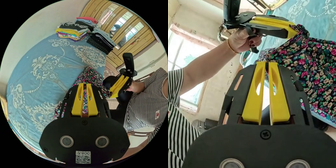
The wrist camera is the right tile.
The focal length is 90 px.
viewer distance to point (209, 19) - 225cm
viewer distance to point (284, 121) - 6cm
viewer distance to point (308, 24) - 32cm
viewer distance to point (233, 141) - 5cm
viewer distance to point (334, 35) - 20cm
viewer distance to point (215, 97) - 318cm
